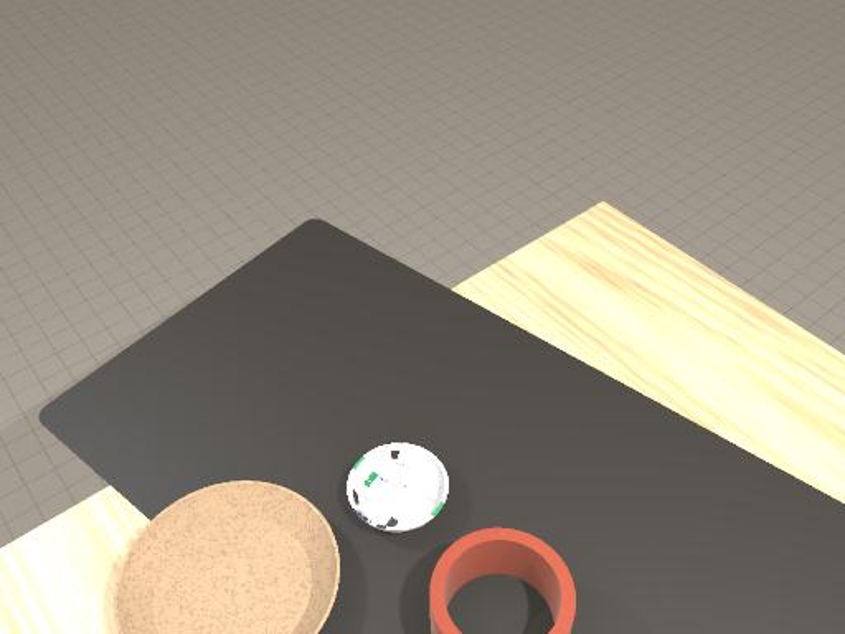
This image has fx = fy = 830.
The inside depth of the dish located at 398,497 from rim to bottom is 14 mm.
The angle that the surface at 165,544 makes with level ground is 40°.
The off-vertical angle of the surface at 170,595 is 90°.
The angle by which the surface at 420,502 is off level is 0°.
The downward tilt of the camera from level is 46°.
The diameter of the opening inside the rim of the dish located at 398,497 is 72 mm.
